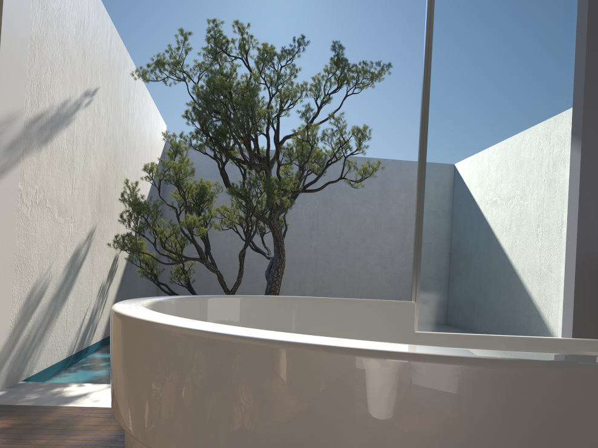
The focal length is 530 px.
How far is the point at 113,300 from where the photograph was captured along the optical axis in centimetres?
559

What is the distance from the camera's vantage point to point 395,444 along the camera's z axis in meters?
0.41

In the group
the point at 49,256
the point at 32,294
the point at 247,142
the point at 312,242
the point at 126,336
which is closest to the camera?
the point at 126,336

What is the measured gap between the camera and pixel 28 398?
2.85m

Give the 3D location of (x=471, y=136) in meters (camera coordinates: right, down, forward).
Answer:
(0.99, -0.50, 3.10)

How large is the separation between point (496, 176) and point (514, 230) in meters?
0.33

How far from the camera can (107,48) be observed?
5010mm

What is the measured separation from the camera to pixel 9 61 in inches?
117

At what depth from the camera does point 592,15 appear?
3117 mm

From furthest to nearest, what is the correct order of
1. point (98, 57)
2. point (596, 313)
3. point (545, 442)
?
point (98, 57), point (596, 313), point (545, 442)

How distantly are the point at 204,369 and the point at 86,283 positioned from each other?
448 centimetres

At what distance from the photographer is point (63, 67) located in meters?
3.85

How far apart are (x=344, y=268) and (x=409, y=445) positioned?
8.52 metres

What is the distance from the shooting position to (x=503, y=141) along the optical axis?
3121mm

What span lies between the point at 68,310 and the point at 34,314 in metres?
0.70

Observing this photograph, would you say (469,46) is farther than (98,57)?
No

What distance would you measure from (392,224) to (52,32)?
6425mm

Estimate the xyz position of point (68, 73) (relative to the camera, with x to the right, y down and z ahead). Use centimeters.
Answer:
(-166, -108, 396)

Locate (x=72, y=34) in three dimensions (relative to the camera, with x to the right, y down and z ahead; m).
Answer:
(-1.65, -1.38, 4.01)

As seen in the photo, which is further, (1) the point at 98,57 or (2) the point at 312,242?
(2) the point at 312,242

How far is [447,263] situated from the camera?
9.93 ft

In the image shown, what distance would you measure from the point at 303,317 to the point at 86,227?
3.79m

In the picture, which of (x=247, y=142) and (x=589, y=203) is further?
(x=247, y=142)
